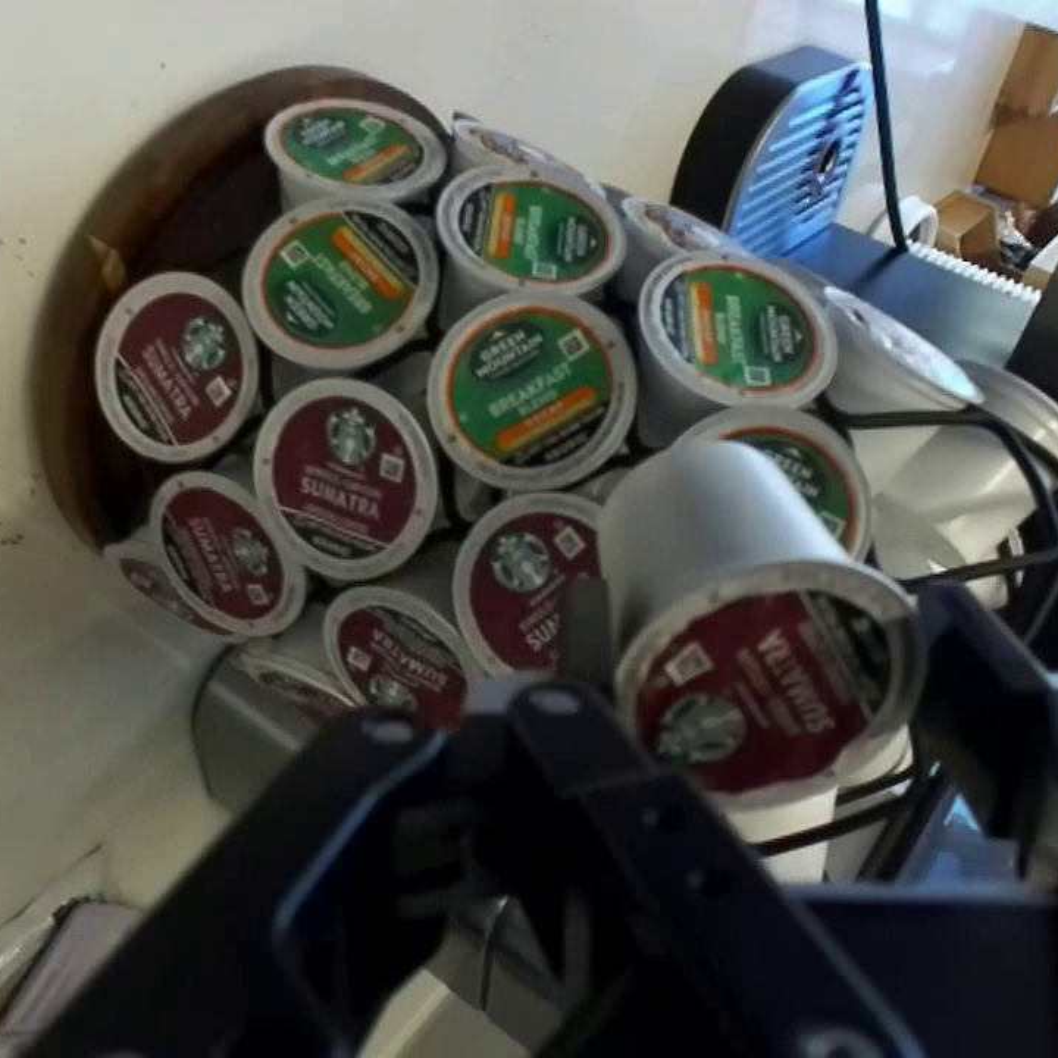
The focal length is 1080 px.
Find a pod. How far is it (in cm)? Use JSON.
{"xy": [178, 362], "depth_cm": 28.5}
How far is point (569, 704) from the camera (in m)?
0.12
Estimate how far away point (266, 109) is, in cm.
31.4
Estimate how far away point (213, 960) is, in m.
0.09
